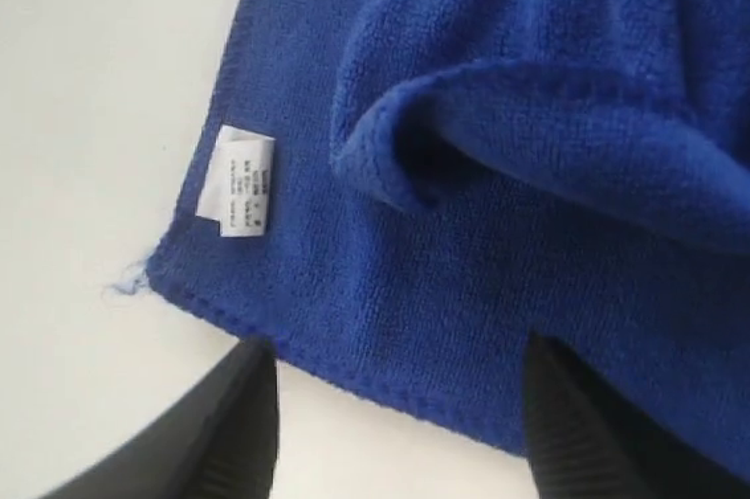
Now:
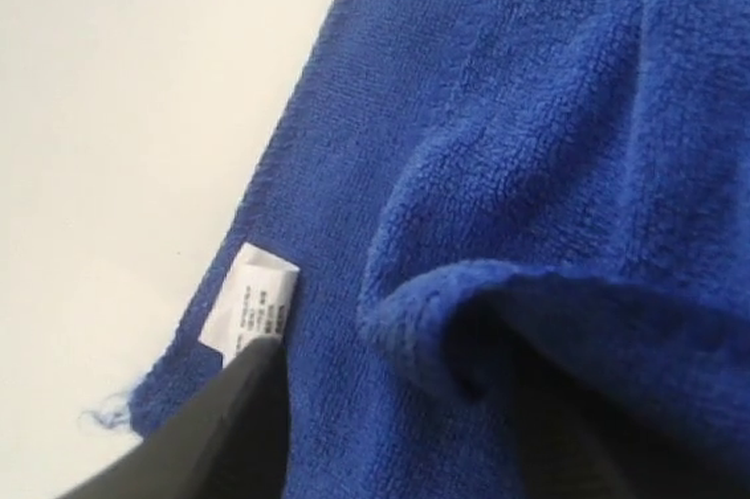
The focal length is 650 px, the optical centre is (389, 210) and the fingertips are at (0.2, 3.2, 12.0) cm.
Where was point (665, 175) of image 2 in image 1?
out of view
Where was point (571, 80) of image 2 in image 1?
out of view
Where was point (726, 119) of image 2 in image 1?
out of view
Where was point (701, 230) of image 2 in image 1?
[586, 28]
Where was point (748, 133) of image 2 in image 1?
out of view
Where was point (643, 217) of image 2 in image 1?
[544, 28]
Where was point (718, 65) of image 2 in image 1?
out of view
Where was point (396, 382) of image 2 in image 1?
[370, 215]
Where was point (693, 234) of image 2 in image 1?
[581, 33]
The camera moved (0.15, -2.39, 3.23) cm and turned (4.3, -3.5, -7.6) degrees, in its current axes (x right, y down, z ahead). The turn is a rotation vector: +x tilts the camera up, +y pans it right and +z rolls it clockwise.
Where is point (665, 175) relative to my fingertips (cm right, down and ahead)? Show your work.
Match in image 1: out of view, so can't triangulate
Depth ~ 10.5 cm
Right of the camera = (x - centre x) * depth / focal length = (665 - 389) * 10.5 / 650 = 4.5 cm
Down from the camera = (y - centre y) * depth / focal length = (175 - 210) * 10.5 / 650 = -0.6 cm
Offset = (right, down, depth) - fingertips = (4.5, -0.6, 10.5) - (0.2, 3.2, 12.0) = (4.3, -3.8, -1.5) cm
Would the fingertips close on that exact spot? no
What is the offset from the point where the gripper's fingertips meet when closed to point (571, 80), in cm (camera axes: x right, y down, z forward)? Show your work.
Match in image 1: out of view, so can't triangulate
Depth ~ 12.0 cm
Right of the camera = (x - centre x) * depth / focal length = (571 - 389) * 12.0 / 650 = 3.4 cm
Down from the camera = (y - centre y) * depth / focal length = (80 - 210) * 12.0 / 650 = -2.4 cm
Offset = (right, down, depth) - fingertips = (3.4, -2.4, 12.0) - (0.2, 3.2, 12.0) = (3.2, -5.6, 0.0) cm
Would the fingertips close on that exact spot? no
